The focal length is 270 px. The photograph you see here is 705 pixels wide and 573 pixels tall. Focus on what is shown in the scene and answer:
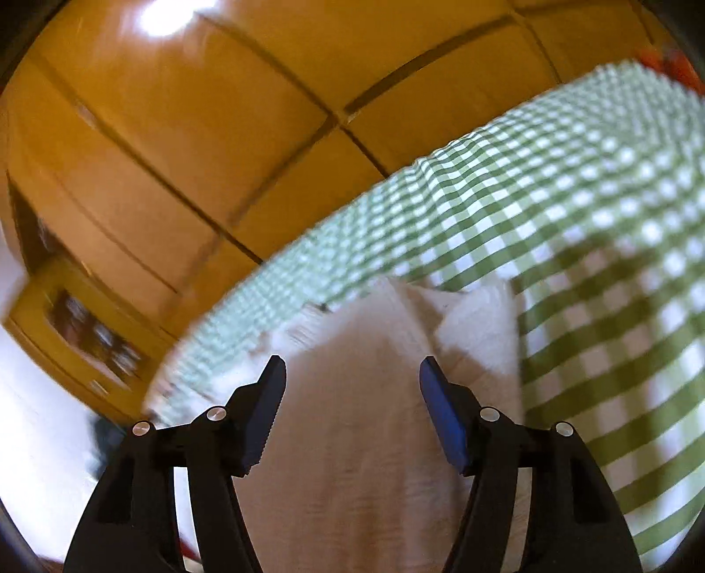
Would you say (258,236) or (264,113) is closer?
(264,113)

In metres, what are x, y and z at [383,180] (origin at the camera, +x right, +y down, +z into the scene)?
(0.057, -0.215, 0.479)

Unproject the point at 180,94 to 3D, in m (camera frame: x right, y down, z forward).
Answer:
(-0.347, -0.401, 0.349)

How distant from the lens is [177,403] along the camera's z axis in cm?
54.4

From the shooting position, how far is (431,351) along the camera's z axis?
0.519ft

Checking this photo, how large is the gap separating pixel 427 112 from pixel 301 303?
1.232 ft

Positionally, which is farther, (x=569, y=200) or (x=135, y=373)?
(x=135, y=373)

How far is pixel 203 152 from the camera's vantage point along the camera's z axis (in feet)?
1.494

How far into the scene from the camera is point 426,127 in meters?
0.395

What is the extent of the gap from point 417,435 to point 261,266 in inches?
25.22

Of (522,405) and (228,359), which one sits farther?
(228,359)

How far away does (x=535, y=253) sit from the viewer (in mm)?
157

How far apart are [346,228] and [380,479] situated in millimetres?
340

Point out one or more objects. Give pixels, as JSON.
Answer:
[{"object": "pants", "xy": [352, 440]}, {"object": "checked cover", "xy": [594, 264]}]

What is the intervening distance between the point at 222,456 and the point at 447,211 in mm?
266

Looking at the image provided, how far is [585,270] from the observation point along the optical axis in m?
0.121

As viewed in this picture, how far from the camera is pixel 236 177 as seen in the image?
0.501m

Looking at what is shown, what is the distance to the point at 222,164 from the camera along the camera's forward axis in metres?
0.478
